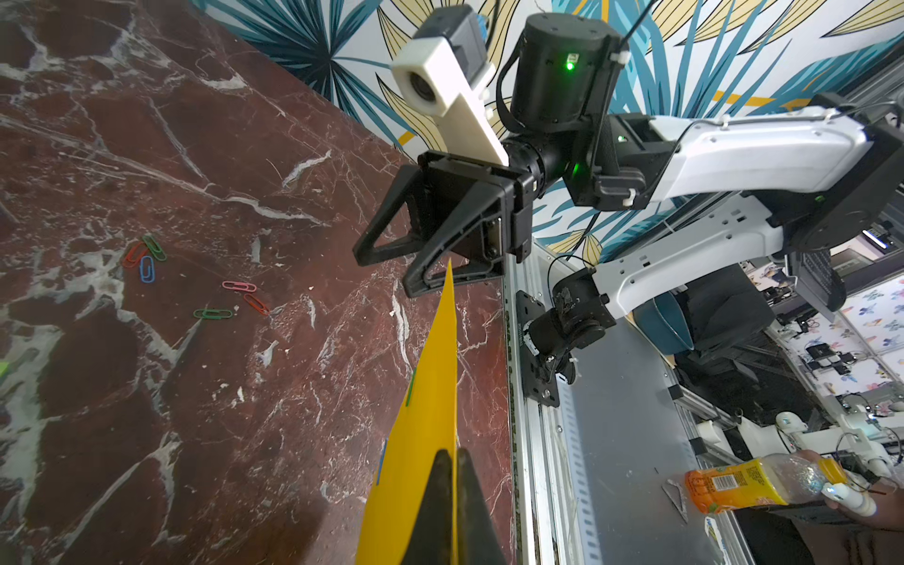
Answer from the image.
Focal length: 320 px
> Of the right or left border of the picture, which does the red paperclip at (230, 285) sit nearer to?
(1) left
(2) right
(1) left
> After giving the photo a quarter turn to the right, is the gripper below or above the blue paperclip at (146, 267)?
(1) below
(2) above
(1) below
> Would the horizontal pixel coordinate of the centre be smaller than that of the blue paperclip at (146, 267)?
(1) no
(2) yes
(1) no
